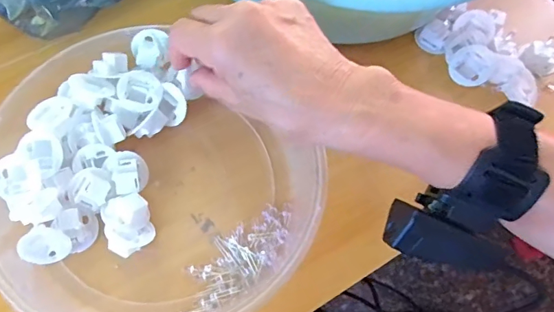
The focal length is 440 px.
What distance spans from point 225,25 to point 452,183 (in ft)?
0.506

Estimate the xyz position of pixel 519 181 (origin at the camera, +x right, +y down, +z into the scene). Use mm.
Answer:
(123, 13, 245)

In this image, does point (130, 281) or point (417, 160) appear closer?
point (417, 160)

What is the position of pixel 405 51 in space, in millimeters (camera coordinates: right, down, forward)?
(113, -93, 415)

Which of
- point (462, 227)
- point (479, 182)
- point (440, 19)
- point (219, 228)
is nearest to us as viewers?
point (479, 182)

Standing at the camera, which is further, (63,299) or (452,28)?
(452,28)

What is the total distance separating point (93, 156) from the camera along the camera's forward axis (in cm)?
30.5

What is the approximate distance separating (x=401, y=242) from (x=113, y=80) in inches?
9.12

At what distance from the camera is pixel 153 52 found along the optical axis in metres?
0.335

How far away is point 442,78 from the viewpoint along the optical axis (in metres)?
0.395

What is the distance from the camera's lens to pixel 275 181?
1.089ft

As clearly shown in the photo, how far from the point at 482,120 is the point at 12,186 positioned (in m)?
0.294

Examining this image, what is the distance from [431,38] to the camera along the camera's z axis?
40.7 cm

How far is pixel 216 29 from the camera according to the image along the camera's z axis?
25.2 cm

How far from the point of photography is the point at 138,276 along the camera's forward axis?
0.291m

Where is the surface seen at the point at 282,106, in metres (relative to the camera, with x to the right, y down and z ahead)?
(0.003, -0.028, 0.257)

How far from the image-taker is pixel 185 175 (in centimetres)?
32.8

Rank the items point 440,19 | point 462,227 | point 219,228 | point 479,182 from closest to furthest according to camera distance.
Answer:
1. point 479,182
2. point 462,227
3. point 219,228
4. point 440,19

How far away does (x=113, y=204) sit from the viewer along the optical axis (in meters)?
0.294

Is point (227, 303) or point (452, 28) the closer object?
point (227, 303)

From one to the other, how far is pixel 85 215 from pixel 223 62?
0.148 metres

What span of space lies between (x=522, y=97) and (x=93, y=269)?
13.98 inches
